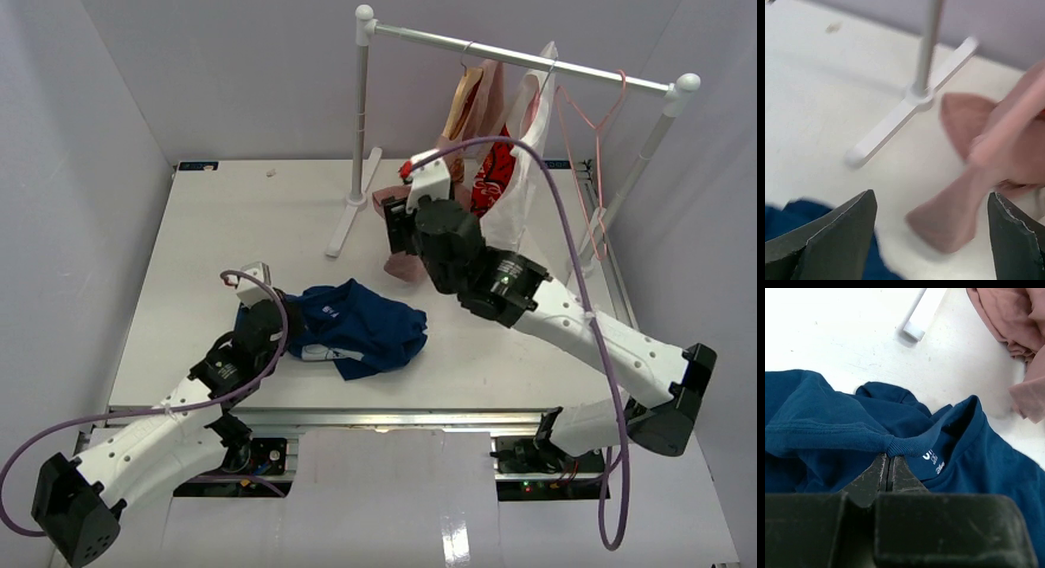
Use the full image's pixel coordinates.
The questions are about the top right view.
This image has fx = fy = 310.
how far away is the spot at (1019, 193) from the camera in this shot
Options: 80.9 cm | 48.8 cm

48.8 cm

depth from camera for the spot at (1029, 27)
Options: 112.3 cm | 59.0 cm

59.0 cm

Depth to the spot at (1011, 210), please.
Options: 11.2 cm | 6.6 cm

11.2 cm

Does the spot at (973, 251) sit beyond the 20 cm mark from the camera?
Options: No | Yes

Yes

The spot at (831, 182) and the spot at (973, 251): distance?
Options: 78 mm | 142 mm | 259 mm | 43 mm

259 mm

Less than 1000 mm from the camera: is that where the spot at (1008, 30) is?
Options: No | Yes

Yes

